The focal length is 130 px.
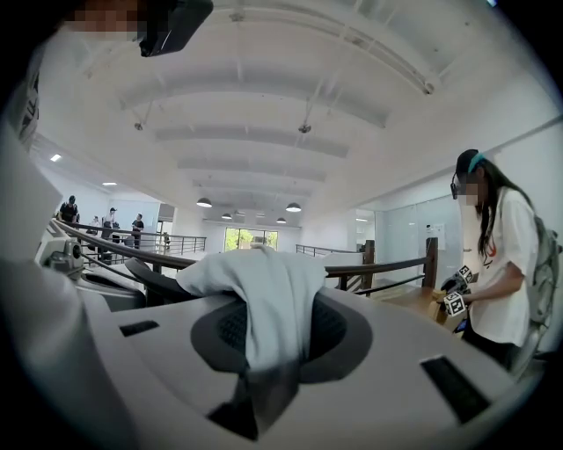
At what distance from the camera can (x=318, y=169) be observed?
4.439 m

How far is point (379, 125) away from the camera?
2031 mm

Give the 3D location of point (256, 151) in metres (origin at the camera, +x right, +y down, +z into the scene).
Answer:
(-0.785, -2.077, 3.687)

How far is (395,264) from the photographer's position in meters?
1.096

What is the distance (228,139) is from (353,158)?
3484 mm

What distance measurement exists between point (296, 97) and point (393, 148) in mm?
2087

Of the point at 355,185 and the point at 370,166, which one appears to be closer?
the point at 370,166

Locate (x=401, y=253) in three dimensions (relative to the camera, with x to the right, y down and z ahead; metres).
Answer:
(3.900, 1.082, 3.427)

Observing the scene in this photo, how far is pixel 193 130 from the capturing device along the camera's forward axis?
8.835ft

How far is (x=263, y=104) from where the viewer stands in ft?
6.913

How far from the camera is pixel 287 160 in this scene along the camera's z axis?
407.1 centimetres

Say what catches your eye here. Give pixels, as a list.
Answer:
- pale clothing (264, 290)

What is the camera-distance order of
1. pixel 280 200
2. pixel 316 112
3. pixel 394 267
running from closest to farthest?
pixel 394 267 < pixel 316 112 < pixel 280 200

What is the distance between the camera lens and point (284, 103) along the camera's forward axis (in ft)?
6.765

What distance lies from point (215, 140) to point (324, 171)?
371.2cm

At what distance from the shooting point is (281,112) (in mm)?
2323

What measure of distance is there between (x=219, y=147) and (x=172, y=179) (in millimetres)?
2596

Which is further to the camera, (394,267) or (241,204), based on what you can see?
(241,204)
